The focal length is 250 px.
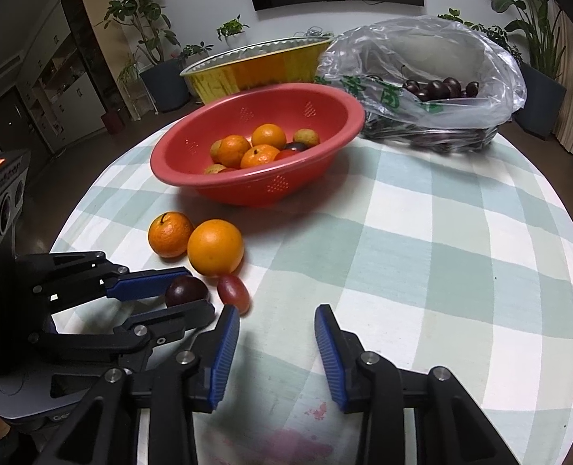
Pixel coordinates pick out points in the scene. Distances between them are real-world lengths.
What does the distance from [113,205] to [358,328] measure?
31.2 centimetres

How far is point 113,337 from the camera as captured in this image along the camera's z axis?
3.47 inches

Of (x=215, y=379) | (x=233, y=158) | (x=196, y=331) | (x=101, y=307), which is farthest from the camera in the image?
(x=233, y=158)

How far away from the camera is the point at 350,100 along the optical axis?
0.20 metres

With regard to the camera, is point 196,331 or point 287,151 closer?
point 196,331

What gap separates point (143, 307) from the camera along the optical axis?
0.523 ft

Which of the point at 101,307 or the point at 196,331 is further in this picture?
the point at 101,307

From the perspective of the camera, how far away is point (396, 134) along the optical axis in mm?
234

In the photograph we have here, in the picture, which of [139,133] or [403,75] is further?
[139,133]

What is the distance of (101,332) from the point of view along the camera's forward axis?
0.485 feet

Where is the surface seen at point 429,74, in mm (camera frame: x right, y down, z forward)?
(211, -234, 264)

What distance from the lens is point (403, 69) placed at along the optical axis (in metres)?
0.28

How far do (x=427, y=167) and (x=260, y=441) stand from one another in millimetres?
258

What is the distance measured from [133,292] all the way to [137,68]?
111.67 inches

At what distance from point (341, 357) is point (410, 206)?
5.80 inches

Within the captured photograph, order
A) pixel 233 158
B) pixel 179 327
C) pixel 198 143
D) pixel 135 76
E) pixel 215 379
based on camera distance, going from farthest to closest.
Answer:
1. pixel 135 76
2. pixel 198 143
3. pixel 233 158
4. pixel 179 327
5. pixel 215 379

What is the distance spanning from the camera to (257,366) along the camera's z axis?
0.12m

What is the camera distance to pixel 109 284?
125mm

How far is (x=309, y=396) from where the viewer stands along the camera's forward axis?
0.355 feet

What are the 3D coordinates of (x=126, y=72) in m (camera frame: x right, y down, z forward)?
(-1.682, -1.775, 1.842)

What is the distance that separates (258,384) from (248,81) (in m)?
0.31

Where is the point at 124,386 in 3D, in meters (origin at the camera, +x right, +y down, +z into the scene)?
(-0.052, 0.049, 0.056)

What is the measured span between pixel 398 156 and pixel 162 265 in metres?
0.24
